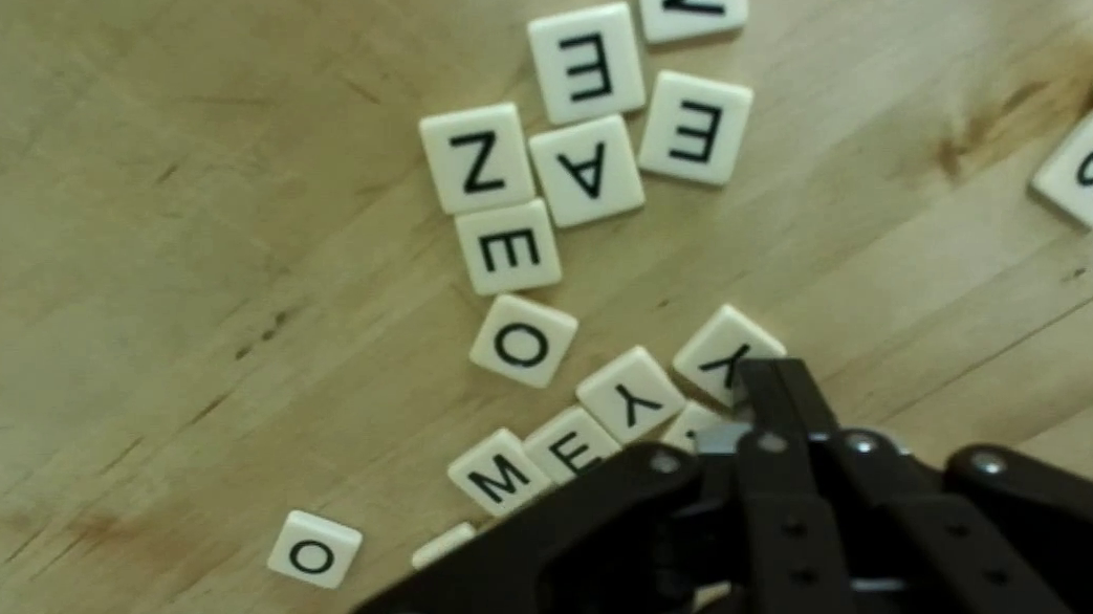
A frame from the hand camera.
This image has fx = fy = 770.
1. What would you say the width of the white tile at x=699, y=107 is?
0.018m
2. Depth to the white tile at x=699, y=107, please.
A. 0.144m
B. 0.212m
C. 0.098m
A
